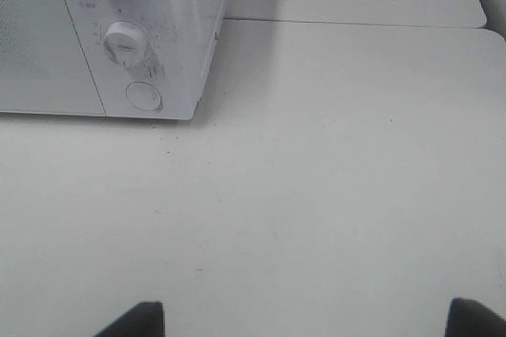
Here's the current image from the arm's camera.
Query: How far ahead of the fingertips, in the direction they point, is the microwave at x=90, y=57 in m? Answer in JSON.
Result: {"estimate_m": 0.386}
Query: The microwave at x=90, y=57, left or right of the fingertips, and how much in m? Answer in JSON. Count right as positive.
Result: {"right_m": -0.198}
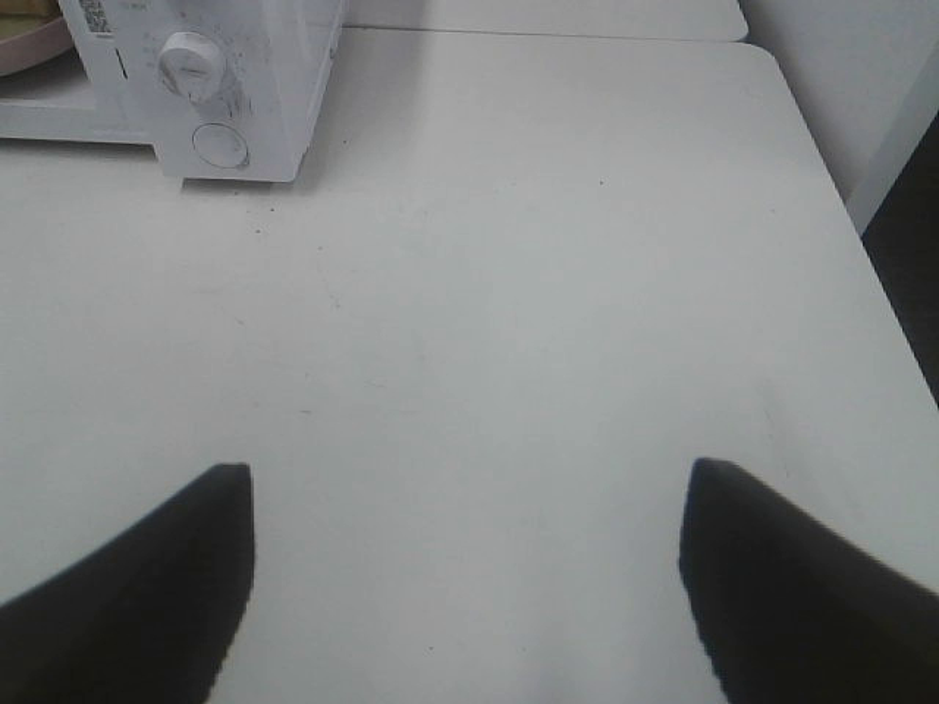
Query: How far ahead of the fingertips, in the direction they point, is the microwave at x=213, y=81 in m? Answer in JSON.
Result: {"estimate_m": 0.362}
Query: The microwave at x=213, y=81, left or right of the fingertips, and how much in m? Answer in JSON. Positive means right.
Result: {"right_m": -0.144}
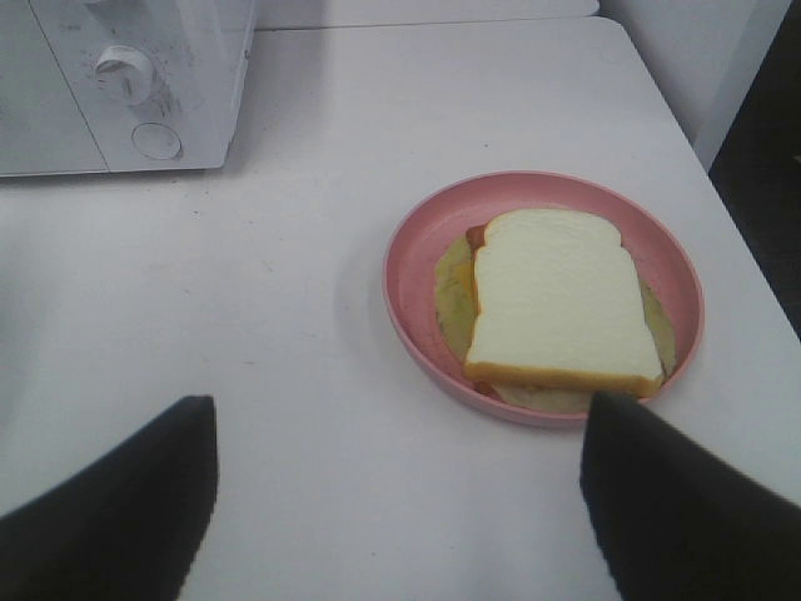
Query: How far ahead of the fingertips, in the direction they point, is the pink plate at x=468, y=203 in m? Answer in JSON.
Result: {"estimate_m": 0.370}
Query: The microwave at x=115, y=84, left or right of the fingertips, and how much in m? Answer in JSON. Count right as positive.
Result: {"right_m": -0.187}
